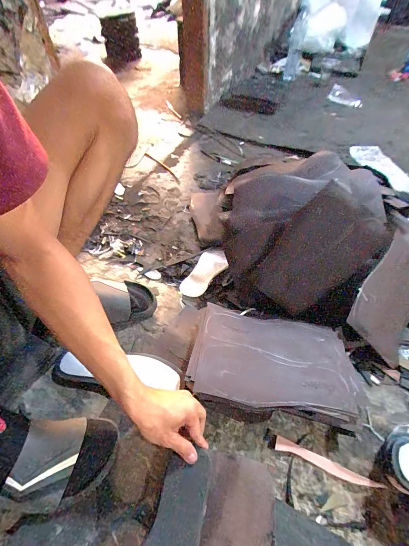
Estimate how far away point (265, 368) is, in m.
0.478
